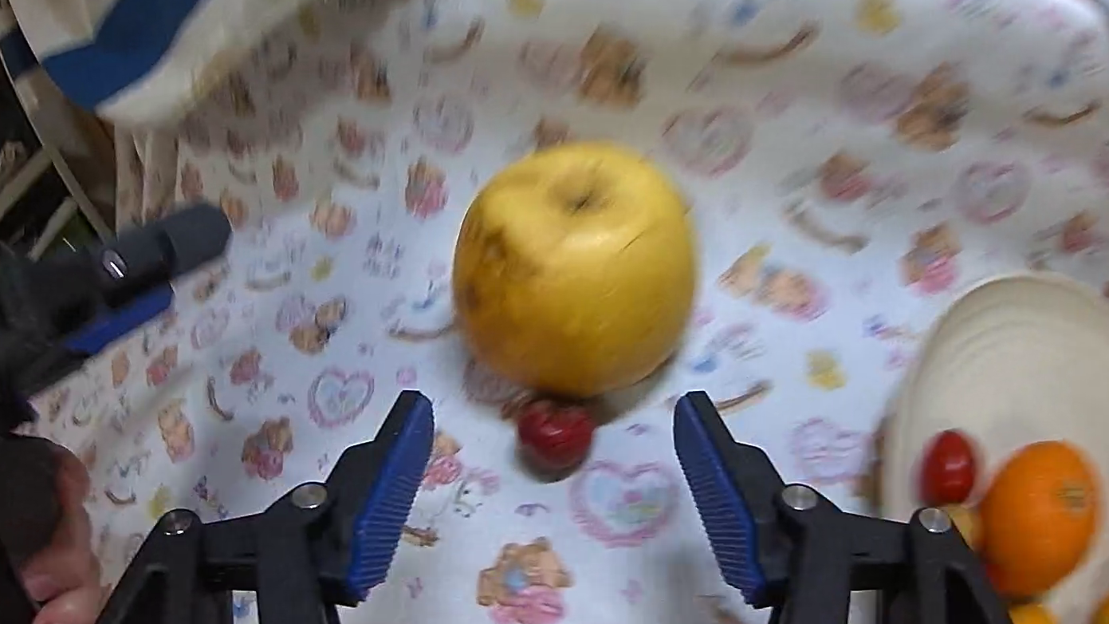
### If the big yellow fruit at 574,268 and the small red fruit at 554,432 were moved into a crowded drawer, which would need the larger clear patch, the big yellow fruit at 574,268 or the small red fruit at 554,432?
the big yellow fruit

### Cropping slivers off the image's lower edge, which object is lost sooner, the small red fruit at 554,432 or the big yellow fruit at 574,268?
the small red fruit

### Printing this photo line by line beginning at the top, would the big yellow fruit at 574,268 start printing later than the small red fruit at 554,432?
no

